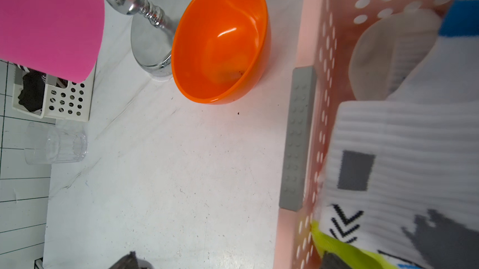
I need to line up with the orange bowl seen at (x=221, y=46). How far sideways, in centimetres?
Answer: 0.9 cm left, roughly.
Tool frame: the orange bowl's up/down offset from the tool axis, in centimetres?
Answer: That's 10.0 cm up, gripper frame.
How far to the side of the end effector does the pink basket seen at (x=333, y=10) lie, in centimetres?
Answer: That's 6.8 cm right.
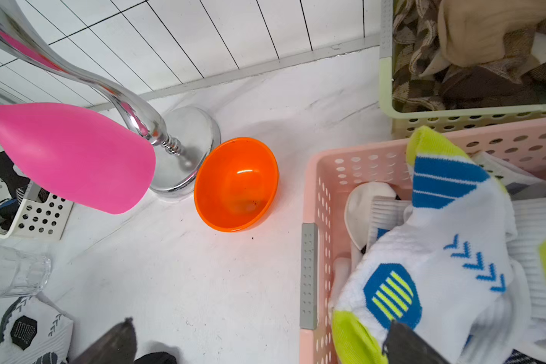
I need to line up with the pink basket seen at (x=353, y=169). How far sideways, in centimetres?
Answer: 9.3 cm right, roughly.
